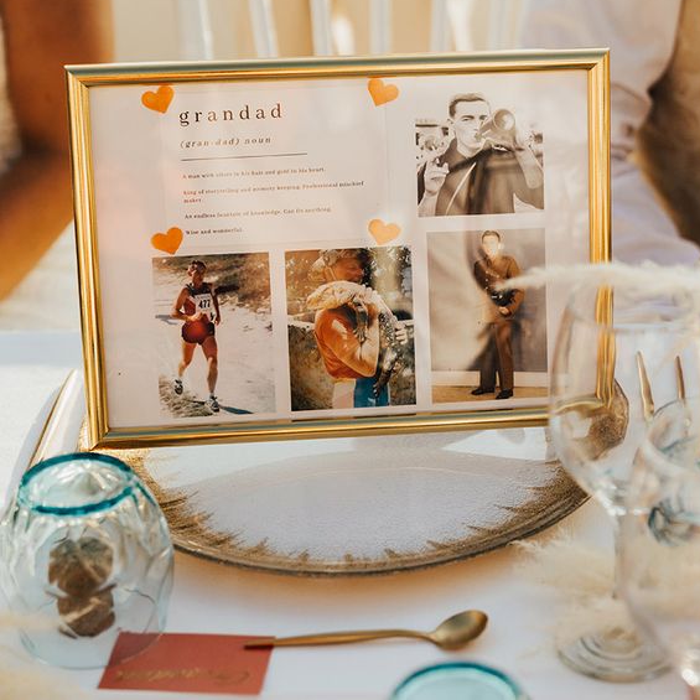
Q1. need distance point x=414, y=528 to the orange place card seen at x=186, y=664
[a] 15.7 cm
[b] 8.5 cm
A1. [a] 15.7 cm

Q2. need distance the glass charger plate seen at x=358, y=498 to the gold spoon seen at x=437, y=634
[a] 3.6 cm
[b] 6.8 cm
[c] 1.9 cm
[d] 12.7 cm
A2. [d] 12.7 cm

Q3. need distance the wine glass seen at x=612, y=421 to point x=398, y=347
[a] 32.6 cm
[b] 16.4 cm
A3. [b] 16.4 cm

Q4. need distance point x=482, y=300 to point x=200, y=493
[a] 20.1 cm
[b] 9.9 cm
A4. [a] 20.1 cm

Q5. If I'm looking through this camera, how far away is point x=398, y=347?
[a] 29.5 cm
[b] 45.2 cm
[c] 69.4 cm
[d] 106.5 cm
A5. [d] 106.5 cm

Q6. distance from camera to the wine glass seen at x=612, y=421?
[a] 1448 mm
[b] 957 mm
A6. [b] 957 mm

